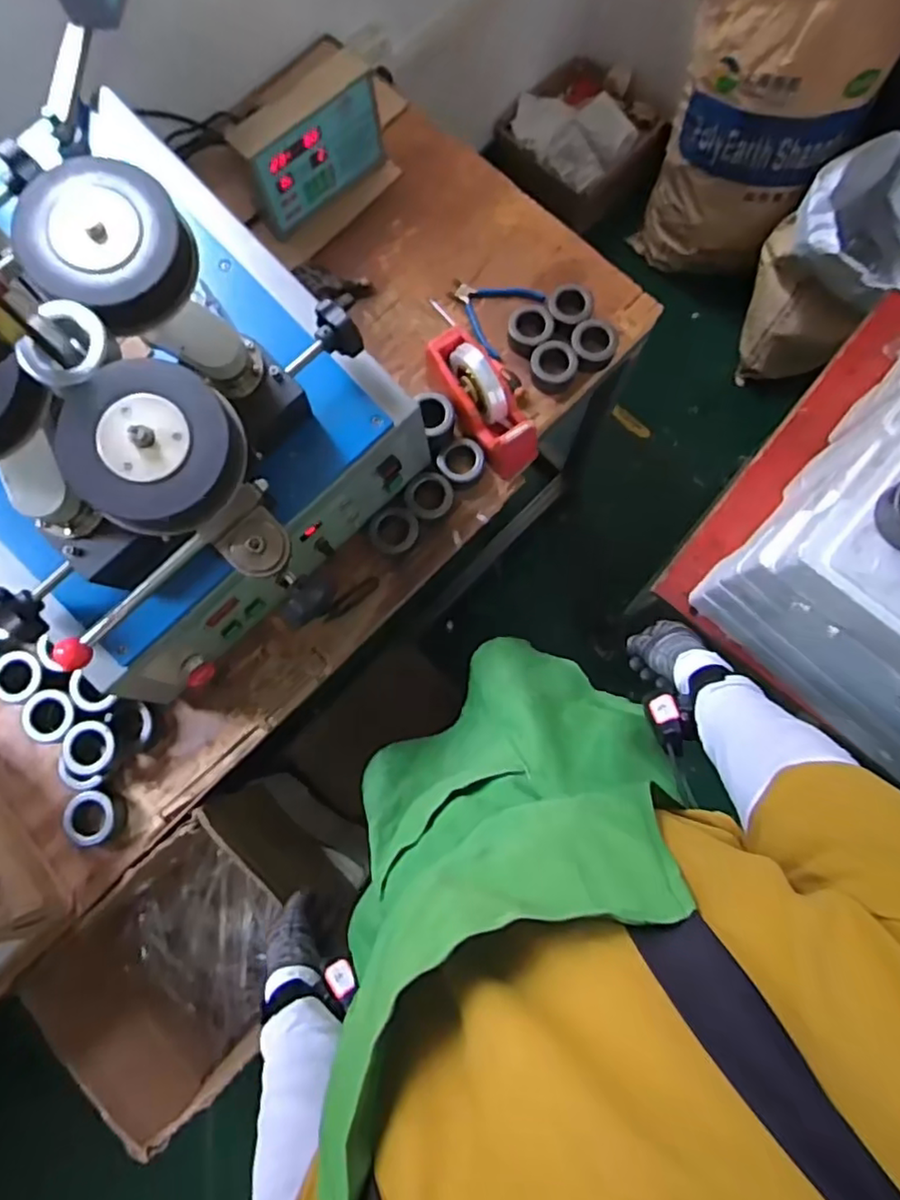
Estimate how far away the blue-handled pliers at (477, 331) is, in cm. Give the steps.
Opposite edges: (454, 297), (547, 297)
True span across the view ≈ 14.5 cm
Apparent span = 547 - 454 = 93 px
Focal length ≈ 630 px
Distance = focal length · true span / apparent span = 630 · 14.5 / 93 = 98.2 cm
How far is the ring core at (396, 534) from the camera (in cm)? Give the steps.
Opposite edges: (367, 531), (420, 531)
True span across the view ≈ 7.4 cm
Apparent span = 420 - 367 = 53 px
Distance = focal length · true span / apparent span = 630 · 7.4 / 53 = 88.0 cm
